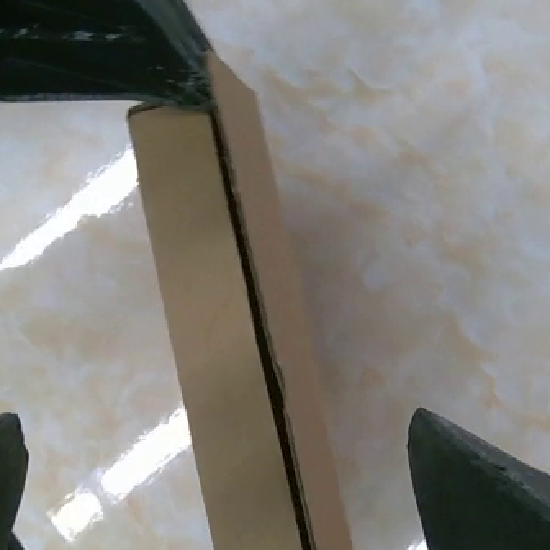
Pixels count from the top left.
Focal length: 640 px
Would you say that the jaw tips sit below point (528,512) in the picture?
no

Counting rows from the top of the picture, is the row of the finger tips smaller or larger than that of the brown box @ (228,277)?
larger

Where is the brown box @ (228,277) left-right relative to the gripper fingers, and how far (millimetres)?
2 millimetres to the right

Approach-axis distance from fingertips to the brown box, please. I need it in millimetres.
approximately 73 millimetres

